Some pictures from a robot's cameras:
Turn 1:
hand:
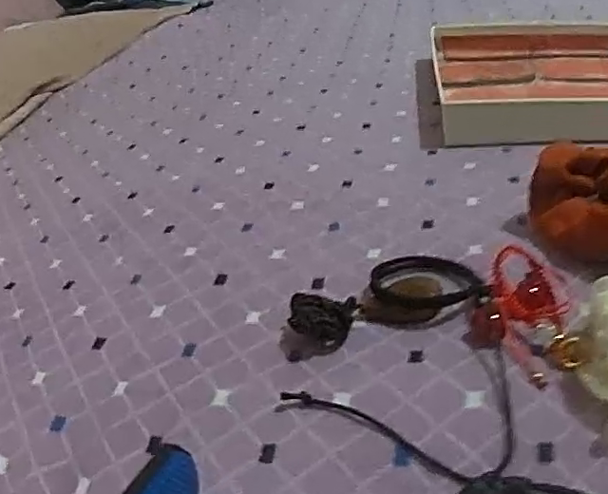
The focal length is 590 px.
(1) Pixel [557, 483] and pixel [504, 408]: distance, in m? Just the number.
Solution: 0.038
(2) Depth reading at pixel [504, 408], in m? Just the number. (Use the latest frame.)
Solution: 0.213
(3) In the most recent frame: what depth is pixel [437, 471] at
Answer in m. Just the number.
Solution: 0.200
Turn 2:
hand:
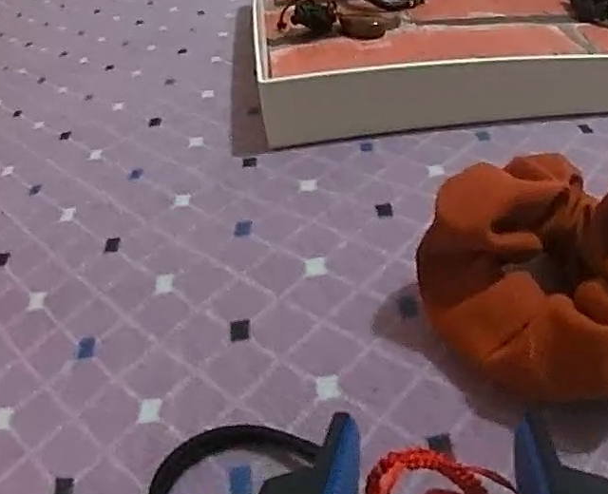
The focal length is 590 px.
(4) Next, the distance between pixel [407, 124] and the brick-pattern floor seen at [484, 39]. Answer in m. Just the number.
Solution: 0.131
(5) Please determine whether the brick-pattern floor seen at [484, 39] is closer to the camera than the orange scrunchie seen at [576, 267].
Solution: No
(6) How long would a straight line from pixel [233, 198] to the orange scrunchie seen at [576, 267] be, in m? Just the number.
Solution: 0.140
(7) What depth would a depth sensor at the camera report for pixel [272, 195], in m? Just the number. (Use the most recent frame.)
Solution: 0.240
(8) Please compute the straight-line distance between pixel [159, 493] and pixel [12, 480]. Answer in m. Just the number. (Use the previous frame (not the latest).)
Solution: 0.179
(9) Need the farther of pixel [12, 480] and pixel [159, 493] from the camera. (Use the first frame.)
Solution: pixel [12, 480]
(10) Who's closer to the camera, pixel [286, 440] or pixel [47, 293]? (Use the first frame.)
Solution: pixel [286, 440]
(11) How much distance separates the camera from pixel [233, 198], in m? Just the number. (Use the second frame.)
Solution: 0.242
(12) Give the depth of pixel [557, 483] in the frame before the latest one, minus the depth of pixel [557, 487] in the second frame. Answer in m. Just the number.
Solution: 0.106
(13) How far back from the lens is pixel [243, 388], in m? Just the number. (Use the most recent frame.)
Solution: 0.168
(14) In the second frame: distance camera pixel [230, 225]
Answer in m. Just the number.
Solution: 0.227
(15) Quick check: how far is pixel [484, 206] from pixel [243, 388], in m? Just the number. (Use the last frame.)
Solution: 0.086
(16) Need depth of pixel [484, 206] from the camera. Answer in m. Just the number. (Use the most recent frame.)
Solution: 0.148
